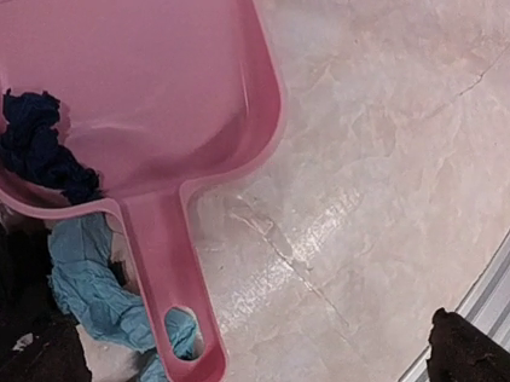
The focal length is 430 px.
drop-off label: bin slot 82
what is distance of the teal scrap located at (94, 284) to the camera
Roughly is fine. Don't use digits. One hundred sixty-six millimetres
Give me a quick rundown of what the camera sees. A pink plastic dustpan lies on a pale, marble-look surface, with a crumpled dark navy scrap inside it. A crumpled light blue piece sits beside and under its handle. Dark shapes show at the bottom corners, and a pale ridged strip runs along the lower right edge.
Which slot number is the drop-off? slot 82
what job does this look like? Looks like picking up crumpled scraps with a dustpan.
